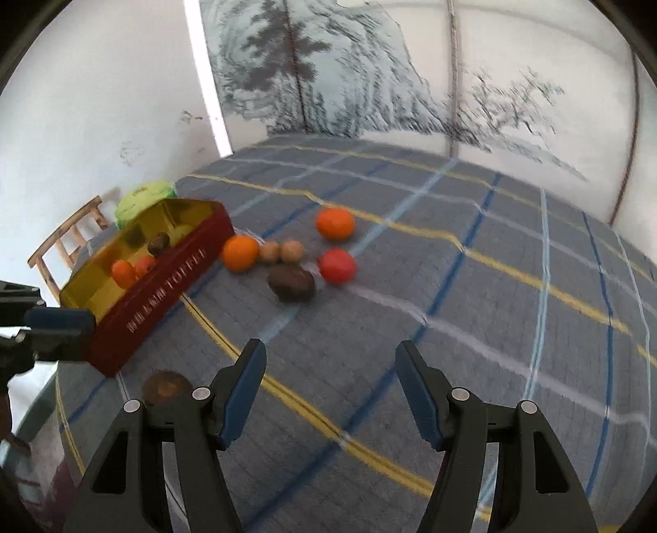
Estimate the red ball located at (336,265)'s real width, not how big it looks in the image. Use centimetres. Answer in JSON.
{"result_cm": 3.0}
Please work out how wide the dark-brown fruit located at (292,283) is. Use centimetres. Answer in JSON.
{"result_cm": 3.8}
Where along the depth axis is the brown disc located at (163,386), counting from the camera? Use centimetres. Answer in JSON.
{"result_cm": 13.5}
